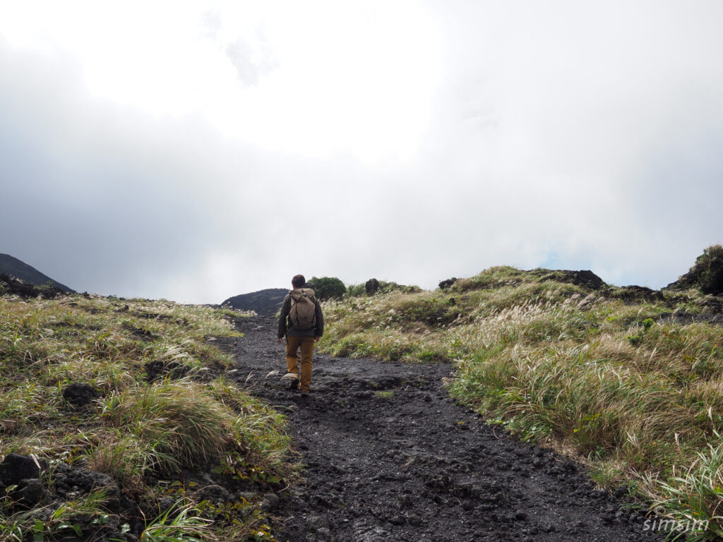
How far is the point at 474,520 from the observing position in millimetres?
3822

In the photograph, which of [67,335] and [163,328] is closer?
[67,335]

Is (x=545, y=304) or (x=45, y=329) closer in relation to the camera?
(x=45, y=329)

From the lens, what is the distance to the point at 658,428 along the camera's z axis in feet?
16.1

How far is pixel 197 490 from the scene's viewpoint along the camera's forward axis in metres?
3.50

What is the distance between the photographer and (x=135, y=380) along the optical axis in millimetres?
5711

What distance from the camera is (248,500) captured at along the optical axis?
3.61 meters

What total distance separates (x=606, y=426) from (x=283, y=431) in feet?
12.6

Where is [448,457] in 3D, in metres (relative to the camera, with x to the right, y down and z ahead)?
(1.01, 2.16, 5.01)

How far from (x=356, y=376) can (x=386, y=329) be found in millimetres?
4690

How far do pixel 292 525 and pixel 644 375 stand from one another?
5417 mm

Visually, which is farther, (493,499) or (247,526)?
(493,499)

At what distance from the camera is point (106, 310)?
14164mm

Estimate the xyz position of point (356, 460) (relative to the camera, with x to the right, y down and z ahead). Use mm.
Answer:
(-60, 2160, 4930)

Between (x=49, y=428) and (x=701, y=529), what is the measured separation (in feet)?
17.9

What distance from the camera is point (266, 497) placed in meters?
3.68

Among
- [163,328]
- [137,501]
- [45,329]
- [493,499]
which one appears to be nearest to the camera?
[137,501]

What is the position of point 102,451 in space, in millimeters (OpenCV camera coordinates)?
(-1980, 1380, 3311)

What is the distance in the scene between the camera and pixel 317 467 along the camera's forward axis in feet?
15.1

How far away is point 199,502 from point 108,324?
25.7 ft

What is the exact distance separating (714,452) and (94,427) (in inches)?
226

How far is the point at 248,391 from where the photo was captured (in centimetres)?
647

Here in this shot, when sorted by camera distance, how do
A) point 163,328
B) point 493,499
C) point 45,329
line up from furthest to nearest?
point 163,328
point 45,329
point 493,499
